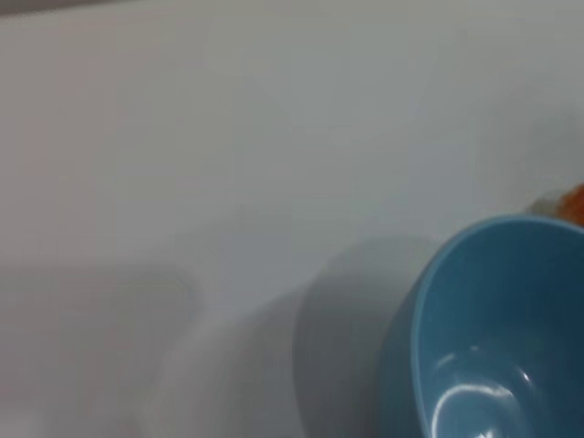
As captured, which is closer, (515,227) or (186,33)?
(515,227)

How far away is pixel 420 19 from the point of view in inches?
15.58

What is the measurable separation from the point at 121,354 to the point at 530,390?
178 millimetres

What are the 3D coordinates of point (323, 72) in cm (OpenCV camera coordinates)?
(2.2, -8.9, 33.4)

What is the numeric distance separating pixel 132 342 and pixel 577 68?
39.7cm

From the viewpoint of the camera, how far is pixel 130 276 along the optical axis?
0.754 ft

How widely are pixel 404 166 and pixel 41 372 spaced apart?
8.35 inches

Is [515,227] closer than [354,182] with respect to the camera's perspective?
Yes

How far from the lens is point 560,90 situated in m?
0.41

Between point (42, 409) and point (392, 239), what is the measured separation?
17.7 centimetres

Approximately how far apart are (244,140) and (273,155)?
0.02 m

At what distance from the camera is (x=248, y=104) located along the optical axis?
0.30 m

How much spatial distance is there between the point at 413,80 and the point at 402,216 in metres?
0.11

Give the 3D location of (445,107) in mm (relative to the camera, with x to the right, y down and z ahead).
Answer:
(102, -73, 357)

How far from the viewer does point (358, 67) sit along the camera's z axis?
13.67 inches

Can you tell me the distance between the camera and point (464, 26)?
411 mm

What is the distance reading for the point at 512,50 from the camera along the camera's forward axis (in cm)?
41.7

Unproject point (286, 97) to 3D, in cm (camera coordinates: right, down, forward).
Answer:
(0.1, -7.0, 31.3)

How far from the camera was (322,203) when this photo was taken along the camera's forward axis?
283 millimetres

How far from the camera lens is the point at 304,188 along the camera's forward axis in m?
0.28
